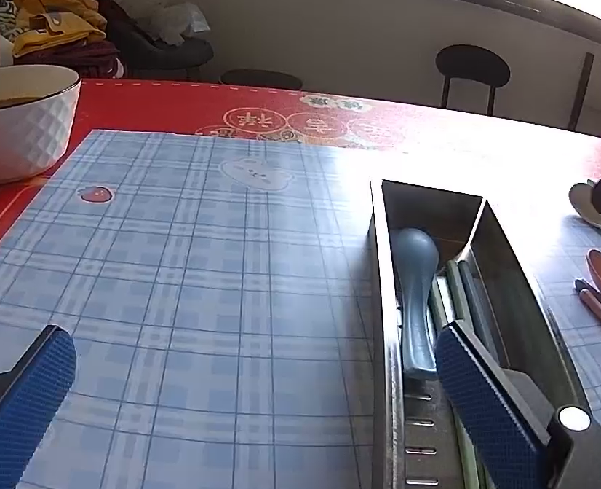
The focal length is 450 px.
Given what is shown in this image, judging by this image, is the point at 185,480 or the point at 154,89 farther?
the point at 154,89

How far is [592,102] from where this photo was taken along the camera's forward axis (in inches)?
55.73

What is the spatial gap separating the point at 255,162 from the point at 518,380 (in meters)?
0.34

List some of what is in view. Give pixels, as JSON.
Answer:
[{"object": "metal tray", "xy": [383, 369]}]

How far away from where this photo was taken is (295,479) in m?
0.17

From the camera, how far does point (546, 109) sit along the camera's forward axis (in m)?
1.42

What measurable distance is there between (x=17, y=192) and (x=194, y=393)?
235 millimetres

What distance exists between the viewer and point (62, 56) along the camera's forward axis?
652 millimetres

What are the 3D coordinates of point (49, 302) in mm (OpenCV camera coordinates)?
(-137, 35, 219)

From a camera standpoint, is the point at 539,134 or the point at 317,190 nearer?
the point at 317,190

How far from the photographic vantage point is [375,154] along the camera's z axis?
459mm

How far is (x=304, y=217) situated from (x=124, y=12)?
866 mm

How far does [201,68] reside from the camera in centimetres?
123.4

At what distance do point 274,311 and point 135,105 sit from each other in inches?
14.72

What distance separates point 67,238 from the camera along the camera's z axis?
10.60 inches

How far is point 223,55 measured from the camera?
4.010 ft

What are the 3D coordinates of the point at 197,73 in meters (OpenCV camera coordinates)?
(-0.270, -0.454, 1.109)

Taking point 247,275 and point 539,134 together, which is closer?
point 247,275
